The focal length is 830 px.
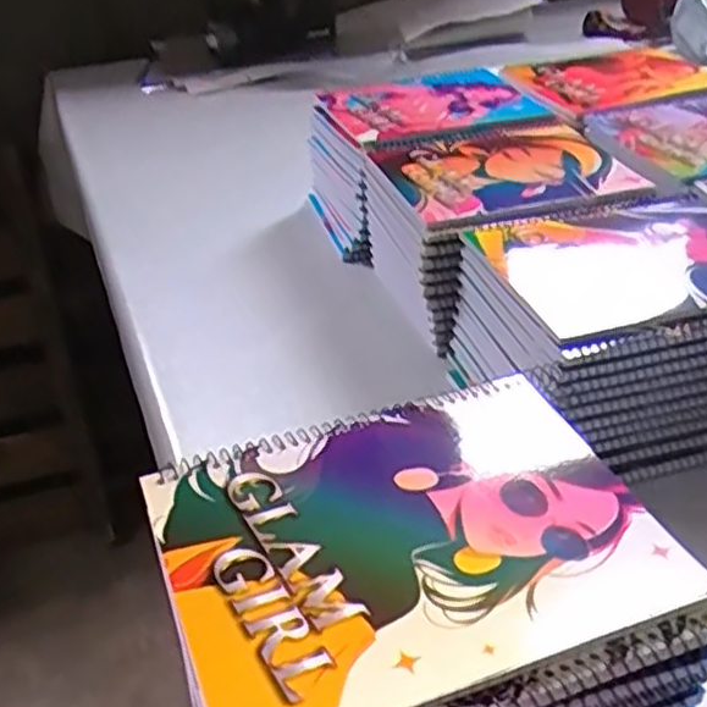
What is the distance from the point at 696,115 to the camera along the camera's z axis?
0.77 metres

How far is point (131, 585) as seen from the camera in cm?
137.3

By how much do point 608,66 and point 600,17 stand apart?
1.669 ft

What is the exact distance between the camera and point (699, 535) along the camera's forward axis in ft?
1.68

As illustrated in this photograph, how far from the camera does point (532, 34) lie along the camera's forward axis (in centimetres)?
131.6

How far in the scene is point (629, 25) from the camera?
51.90 inches

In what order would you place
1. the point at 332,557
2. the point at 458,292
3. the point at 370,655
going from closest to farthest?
the point at 370,655 → the point at 332,557 → the point at 458,292

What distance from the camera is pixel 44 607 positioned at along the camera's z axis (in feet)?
4.50

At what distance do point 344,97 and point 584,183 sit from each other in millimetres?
277

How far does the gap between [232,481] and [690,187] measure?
18.32 inches

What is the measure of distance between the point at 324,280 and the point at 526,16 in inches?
30.21

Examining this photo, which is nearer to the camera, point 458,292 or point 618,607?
point 618,607

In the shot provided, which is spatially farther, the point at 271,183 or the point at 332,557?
the point at 271,183

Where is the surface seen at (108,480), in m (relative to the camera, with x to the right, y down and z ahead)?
(-0.456, 0.236, 1.528)

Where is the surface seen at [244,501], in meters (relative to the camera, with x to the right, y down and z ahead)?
(-0.047, 0.064, 0.358)

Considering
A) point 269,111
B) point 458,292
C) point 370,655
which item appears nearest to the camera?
point 370,655

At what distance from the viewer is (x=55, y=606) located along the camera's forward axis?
1.37 metres

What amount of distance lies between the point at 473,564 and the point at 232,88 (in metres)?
0.98

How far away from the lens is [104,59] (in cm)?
125.9

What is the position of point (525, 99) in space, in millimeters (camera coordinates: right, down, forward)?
(166, -245, 805)

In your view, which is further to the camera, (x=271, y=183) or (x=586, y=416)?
(x=271, y=183)

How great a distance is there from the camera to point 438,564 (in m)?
0.33

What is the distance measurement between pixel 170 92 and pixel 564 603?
100.8 cm
